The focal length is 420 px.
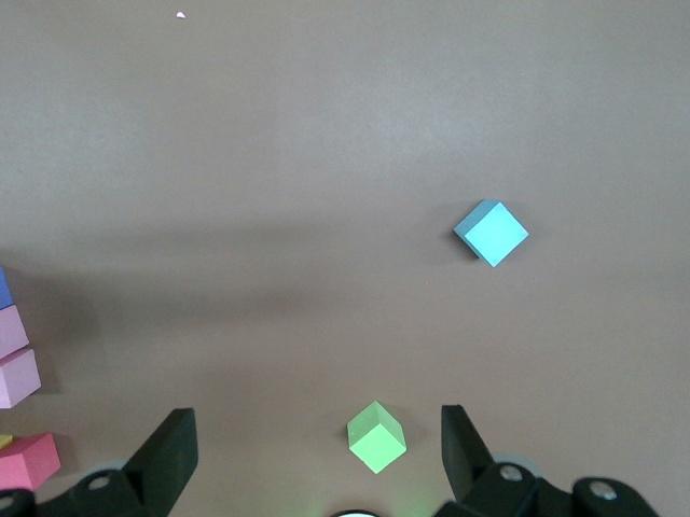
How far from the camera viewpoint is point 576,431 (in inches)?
25.77

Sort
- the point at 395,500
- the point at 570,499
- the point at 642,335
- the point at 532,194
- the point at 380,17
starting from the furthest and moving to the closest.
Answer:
1. the point at 395,500
2. the point at 642,335
3. the point at 532,194
4. the point at 380,17
5. the point at 570,499

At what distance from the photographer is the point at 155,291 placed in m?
0.598

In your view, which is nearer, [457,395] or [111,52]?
[111,52]

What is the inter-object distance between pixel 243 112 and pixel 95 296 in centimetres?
34.0

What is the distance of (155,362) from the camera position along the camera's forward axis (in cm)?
62.2

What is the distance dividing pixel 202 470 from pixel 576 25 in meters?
0.837

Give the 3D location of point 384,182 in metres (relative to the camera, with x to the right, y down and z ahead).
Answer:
(0.050, -0.106, 0.567)

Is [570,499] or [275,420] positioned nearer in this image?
[570,499]

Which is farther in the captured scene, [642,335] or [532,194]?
[642,335]

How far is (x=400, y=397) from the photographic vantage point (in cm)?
63.9

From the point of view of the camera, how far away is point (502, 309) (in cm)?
60.9

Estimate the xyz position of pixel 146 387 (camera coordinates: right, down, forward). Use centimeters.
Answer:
(-30.7, 19.4, 63.1)

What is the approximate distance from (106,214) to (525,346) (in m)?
0.632

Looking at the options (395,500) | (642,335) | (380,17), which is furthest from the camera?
(395,500)

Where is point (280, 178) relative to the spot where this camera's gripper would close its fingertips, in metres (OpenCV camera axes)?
(-0.079, -0.171, 0.401)

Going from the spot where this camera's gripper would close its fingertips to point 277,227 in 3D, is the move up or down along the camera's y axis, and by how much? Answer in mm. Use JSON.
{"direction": "up", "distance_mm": 105}

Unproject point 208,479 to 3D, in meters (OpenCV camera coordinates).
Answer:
(-0.224, 0.355, 0.669)

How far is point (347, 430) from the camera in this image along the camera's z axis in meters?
0.633

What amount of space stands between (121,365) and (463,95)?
623 mm

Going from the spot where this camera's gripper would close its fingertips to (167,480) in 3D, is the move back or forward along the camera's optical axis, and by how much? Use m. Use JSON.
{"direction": "back", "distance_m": 0.038}

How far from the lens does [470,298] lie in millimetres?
604

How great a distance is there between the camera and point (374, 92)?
0.541m

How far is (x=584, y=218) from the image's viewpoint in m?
0.580

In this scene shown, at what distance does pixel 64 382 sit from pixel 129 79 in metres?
0.457

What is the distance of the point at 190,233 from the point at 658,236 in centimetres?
65.9

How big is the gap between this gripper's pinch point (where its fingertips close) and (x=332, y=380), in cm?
48.4
